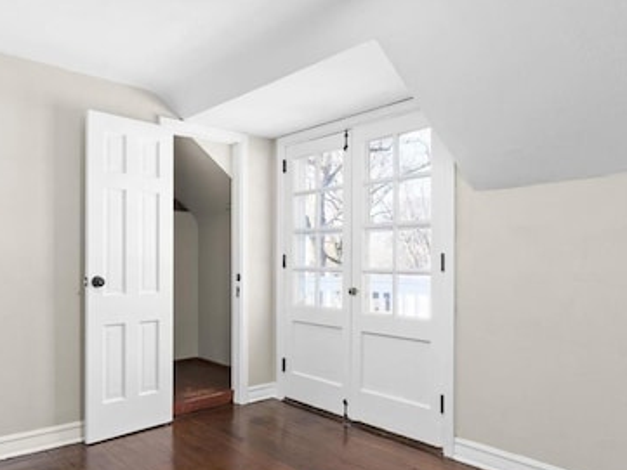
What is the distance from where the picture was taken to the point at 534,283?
263 cm

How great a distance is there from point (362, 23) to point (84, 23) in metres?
1.34

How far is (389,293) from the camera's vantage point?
3.26 m

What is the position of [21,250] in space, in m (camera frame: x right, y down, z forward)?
(-1.66, 0.09, 2.66)

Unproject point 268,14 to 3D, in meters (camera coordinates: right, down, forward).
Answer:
(-0.22, -1.02, 2.35)

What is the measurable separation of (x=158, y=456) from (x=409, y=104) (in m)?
2.51

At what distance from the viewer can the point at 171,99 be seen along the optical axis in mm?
3356

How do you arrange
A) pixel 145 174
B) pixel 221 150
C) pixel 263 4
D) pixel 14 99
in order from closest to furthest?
pixel 263 4 → pixel 14 99 → pixel 145 174 → pixel 221 150

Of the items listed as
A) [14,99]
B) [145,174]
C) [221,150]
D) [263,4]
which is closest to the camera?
[263,4]

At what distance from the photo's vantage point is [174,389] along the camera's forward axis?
3746mm

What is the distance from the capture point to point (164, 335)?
10.6ft

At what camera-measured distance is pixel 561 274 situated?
253 cm

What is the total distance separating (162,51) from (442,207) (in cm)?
180

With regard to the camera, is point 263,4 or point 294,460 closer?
point 263,4

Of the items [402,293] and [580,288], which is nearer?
[580,288]

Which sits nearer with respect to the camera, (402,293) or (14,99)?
(14,99)

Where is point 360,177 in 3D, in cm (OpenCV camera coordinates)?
(29, -38, 343)

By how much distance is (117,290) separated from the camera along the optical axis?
297 centimetres

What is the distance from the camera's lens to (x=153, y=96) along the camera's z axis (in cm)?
332

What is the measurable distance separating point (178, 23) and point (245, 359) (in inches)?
94.7

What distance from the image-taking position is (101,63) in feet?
9.36

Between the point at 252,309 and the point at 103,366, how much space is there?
127cm

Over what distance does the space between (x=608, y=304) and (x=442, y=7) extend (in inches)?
58.4
